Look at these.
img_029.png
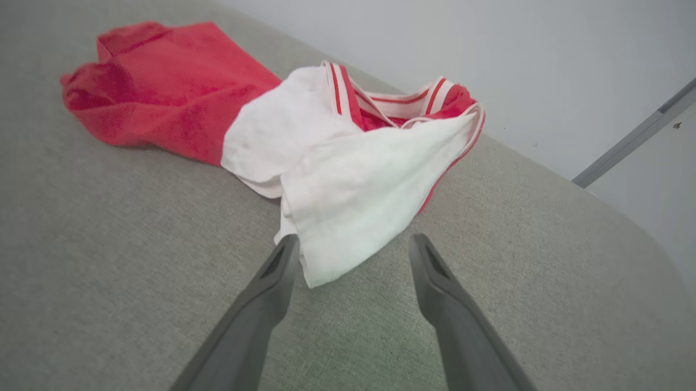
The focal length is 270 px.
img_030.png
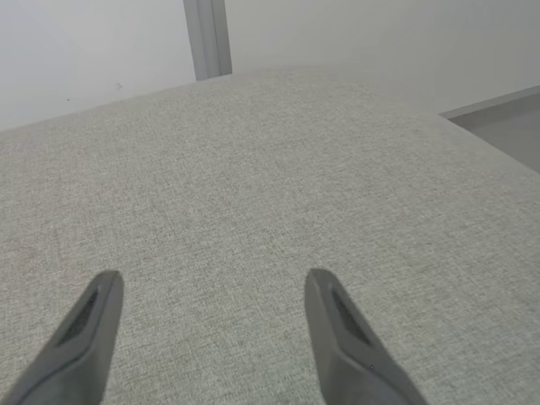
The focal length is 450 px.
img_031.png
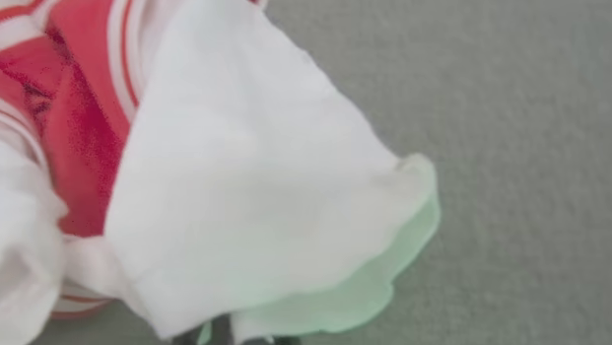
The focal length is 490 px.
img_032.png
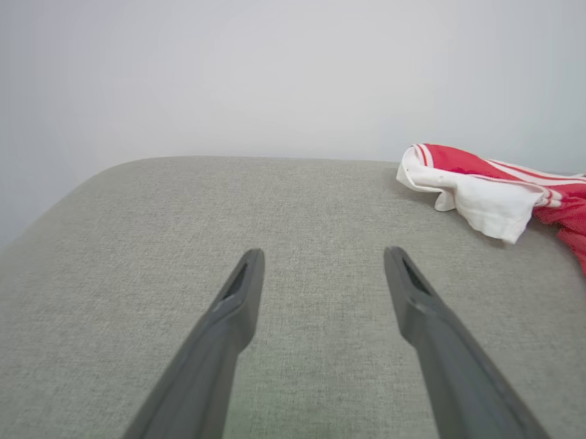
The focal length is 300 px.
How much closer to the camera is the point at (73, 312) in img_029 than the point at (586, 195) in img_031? 6.7 cm
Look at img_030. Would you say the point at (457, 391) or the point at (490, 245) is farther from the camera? The point at (490, 245)
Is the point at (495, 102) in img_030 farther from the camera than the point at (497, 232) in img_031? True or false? True
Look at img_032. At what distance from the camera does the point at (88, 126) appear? ~55.6 cm
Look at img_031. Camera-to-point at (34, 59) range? ~15.1 cm
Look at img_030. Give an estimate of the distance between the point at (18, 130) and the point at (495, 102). ~90.6 cm
